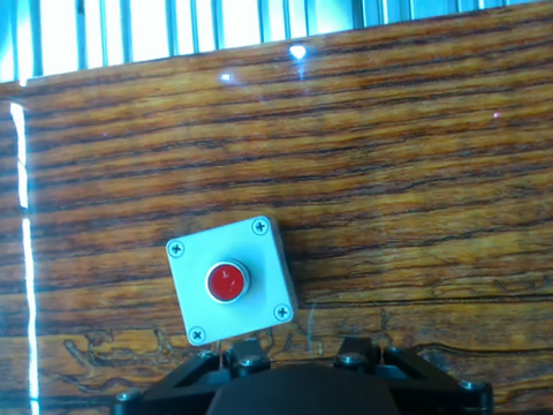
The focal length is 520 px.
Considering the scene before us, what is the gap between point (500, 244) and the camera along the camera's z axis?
0.400 m

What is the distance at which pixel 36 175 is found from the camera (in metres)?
0.448

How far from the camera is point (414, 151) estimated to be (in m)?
0.410

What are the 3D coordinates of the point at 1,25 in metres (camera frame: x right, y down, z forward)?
(-0.233, -0.154, 0.459)

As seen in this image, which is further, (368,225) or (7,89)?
(7,89)

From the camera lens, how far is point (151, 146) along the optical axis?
0.437m

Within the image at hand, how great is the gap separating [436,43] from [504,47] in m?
0.054

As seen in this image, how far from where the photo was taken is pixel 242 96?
429 millimetres

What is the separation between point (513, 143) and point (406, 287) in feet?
0.466

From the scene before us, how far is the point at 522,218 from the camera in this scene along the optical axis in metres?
0.398

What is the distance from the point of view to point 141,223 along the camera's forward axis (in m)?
0.436

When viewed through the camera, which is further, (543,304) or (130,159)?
(130,159)

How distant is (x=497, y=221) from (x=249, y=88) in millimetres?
226

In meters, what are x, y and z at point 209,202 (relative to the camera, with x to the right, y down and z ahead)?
(-0.055, -0.004, 0.429)

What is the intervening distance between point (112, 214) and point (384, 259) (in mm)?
225

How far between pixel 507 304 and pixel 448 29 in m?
0.224

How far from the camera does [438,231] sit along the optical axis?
0.406m

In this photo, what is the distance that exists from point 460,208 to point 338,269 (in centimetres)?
10.8

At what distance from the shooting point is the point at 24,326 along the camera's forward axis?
446mm

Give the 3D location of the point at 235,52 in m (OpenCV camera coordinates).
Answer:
(-0.033, -0.128, 0.431)

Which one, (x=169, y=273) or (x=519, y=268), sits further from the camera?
(x=169, y=273)
